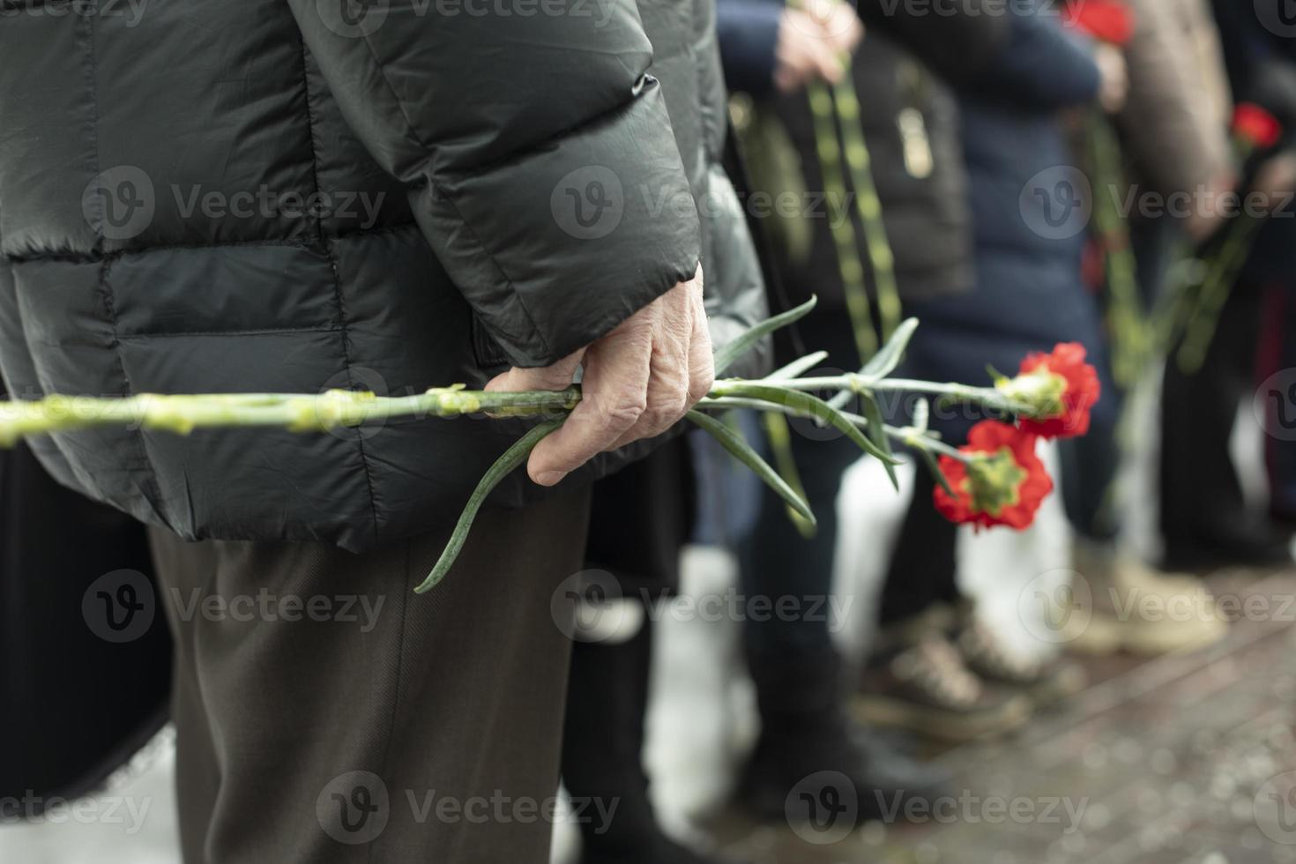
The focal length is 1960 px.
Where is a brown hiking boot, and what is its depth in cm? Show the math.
Pixel: (934, 687)
Opposite edges: (870, 661), (1022, 723)
Apparent size = √((1022 − 870)² + (723 − 661)²) = 164 px
Actual size ≈ 23.2 cm
Distance = focal length × actual size / apparent size = 1960 × 23.2 / 164 = 277.3 cm
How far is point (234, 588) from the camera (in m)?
1.538
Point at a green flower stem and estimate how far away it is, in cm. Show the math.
Pixel: (840, 218)
Opposite edges: (816, 80), (866, 358)
Apparent size = √((866 − 816)² + (358 − 80)²) = 282 px
Actual size ≈ 32.6 cm
Distance = focal length × actual size / apparent size = 1960 × 32.6 / 282 = 226.6 cm
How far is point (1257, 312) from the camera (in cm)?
353.5
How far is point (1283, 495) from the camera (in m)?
3.694
